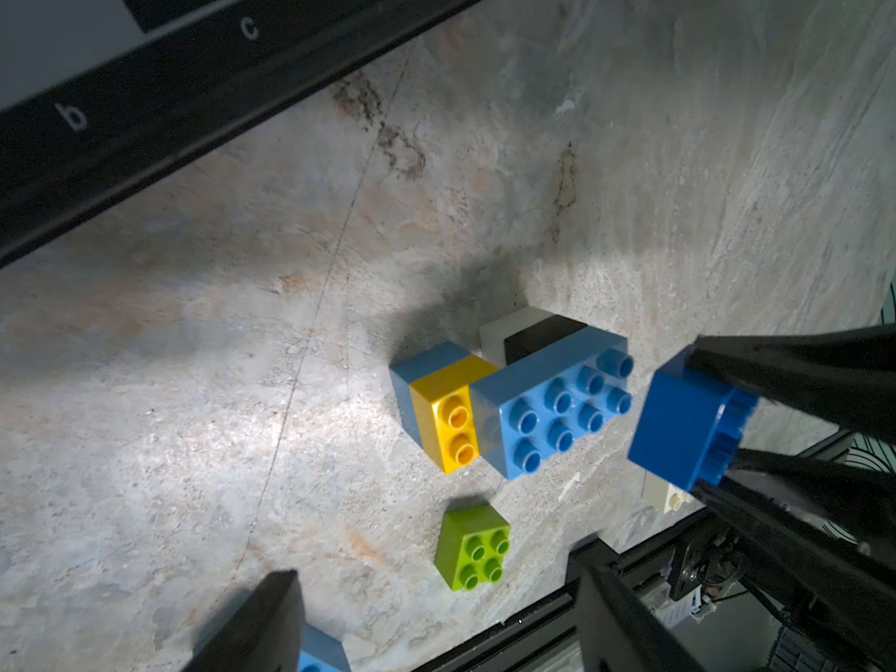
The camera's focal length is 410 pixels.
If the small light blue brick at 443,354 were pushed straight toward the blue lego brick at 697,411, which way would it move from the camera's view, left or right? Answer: right
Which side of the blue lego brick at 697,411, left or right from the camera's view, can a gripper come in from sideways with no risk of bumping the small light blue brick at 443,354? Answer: right
